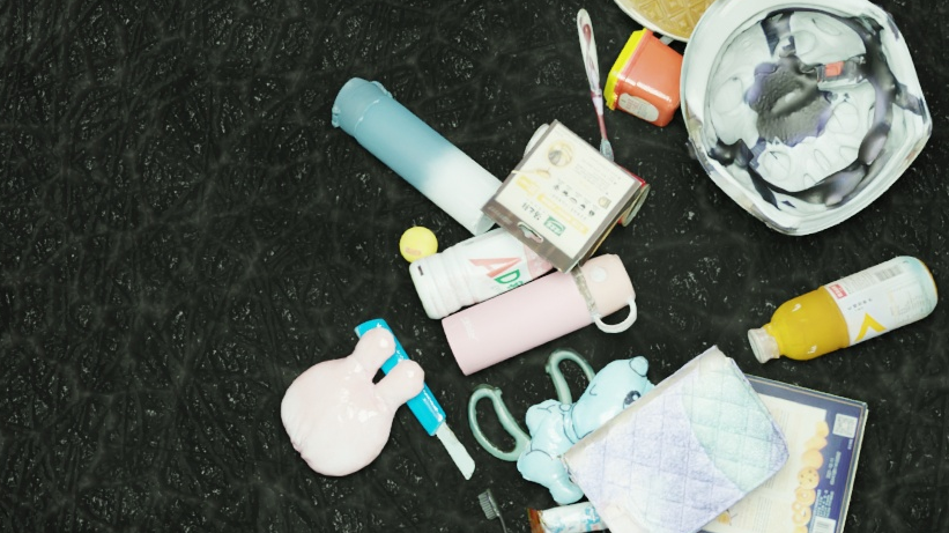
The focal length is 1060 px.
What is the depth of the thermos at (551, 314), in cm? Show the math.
Edges: (452, 353), (633, 284)
Real size across the view ≈ 20.3 cm
Apparent size = √((633 - 452)² + (353 - 284)²) = 194 px
Depth = focal length · real size / apparent size = 1060 · 20.3 / 194 = 110.9 cm
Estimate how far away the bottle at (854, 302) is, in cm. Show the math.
Edges: (751, 347), (933, 278)
Real size across the view ≈ 20.1 cm
Apparent size = √((933 - 751)² + (347 - 278)²) = 195 px
Depth = focal length · real size / apparent size = 1060 · 20.1 / 195 = 109.3 cm
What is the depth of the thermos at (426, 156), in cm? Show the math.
Edges: (335, 98), (492, 221)
Real size across the view ≈ 21.7 cm
Apparent size = √((492 - 335)² + (221 - 98)²) = 199 px
Depth = focal length · real size / apparent size = 1060 · 21.7 / 199 = 115.6 cm
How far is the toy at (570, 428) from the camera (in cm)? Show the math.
Edges: (643, 356), (553, 499)
Real size across the view ≈ 17.3 cm
Apparent size = √((643 - 553)² + (499 - 356)²) = 169 px
Depth = focal length · real size / apparent size = 1060 · 17.3 / 169 = 108.5 cm
